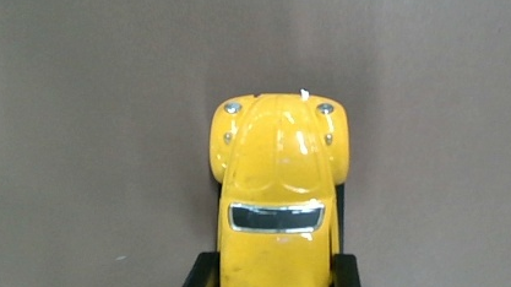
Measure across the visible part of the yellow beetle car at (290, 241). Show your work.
Actual span: about 3.9 cm
Endpoints: (218, 241), (340, 241)
Apparent span = 340 - 218 = 122 px
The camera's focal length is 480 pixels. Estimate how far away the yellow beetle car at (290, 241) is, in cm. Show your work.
Distance from the camera = focal length * actual span / apparent span = 480 * 3.9 / 122 = 15.3 cm
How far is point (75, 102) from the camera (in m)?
0.180
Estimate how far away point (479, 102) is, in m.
0.185
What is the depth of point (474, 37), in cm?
18.3
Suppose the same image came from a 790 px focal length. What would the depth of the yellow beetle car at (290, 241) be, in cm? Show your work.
Distance from the camera = focal length * actual span / apparent span = 790 * 3.9 / 122 = 25.3 cm
